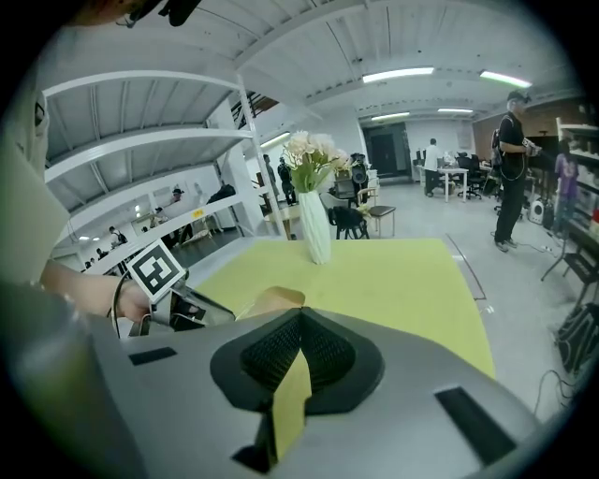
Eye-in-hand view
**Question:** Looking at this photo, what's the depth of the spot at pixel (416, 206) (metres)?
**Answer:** Around 2.547 m

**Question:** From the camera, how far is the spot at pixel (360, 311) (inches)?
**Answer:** Around 10.2 in

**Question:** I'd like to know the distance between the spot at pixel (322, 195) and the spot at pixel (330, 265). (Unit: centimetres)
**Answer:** Around 130.9 cm

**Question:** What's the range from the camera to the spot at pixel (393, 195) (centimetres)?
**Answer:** Around 349.8 cm

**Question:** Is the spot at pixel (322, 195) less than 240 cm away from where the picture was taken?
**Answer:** Yes

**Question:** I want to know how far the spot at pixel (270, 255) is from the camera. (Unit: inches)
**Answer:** Around 23.2 in

